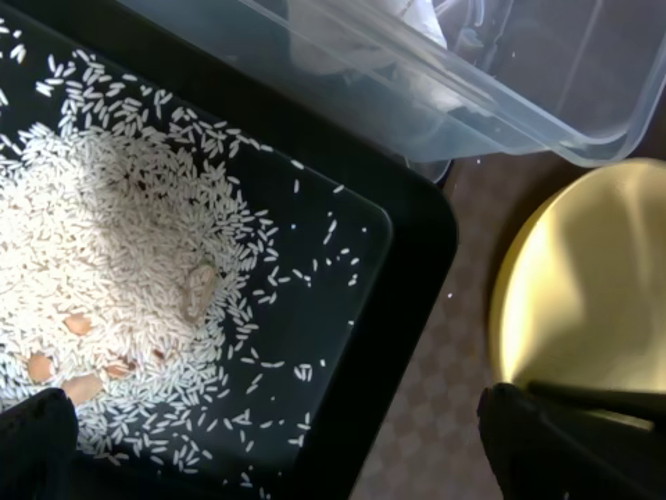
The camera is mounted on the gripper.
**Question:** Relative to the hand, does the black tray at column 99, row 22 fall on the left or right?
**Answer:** Left.

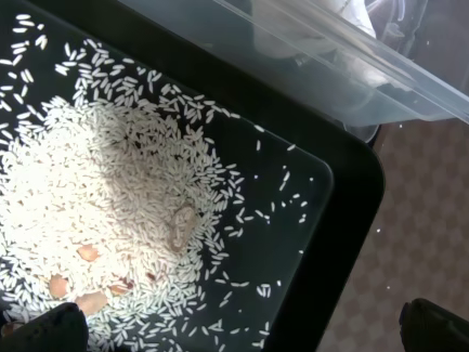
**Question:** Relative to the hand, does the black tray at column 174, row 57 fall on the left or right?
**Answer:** Left.

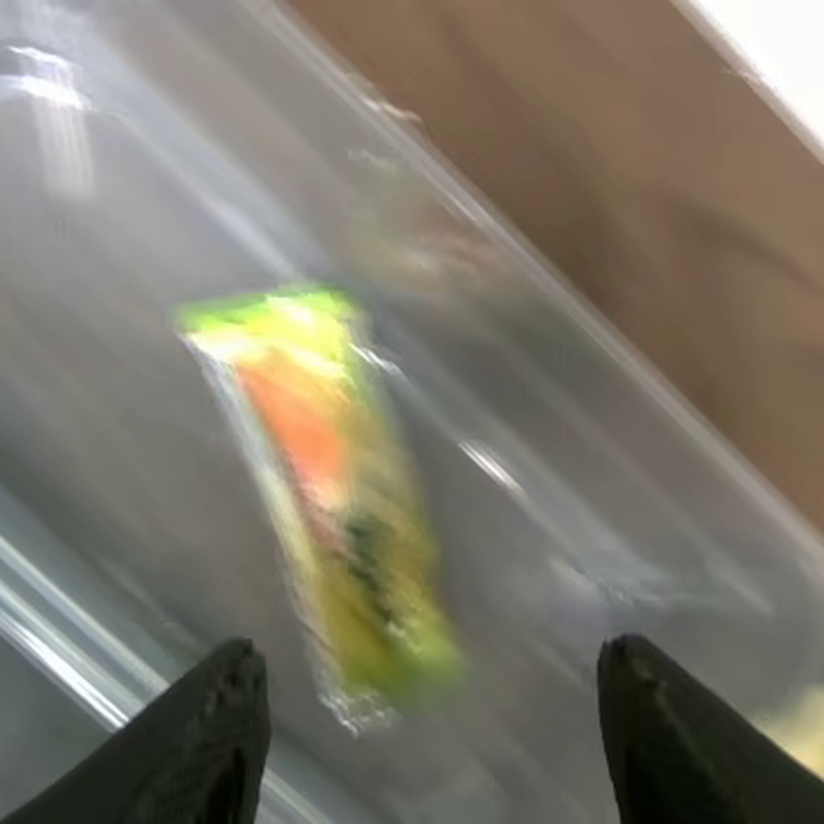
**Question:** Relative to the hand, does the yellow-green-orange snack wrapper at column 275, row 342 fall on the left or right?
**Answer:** Left.

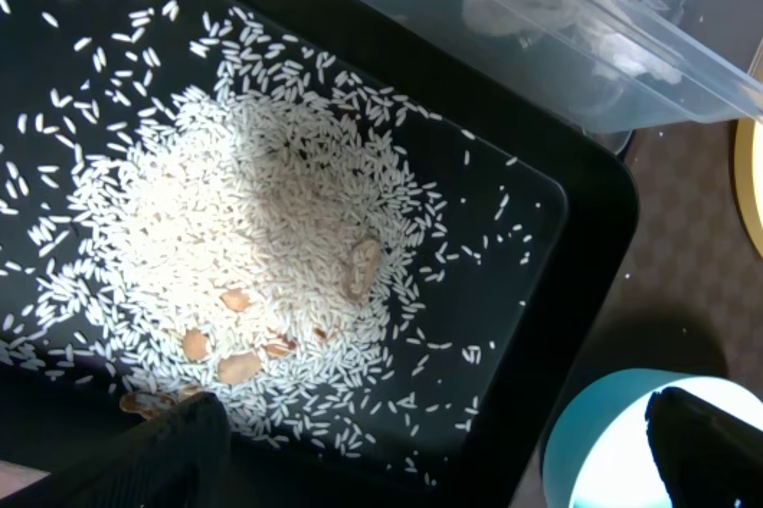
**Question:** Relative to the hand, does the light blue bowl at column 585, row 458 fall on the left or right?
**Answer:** Right.

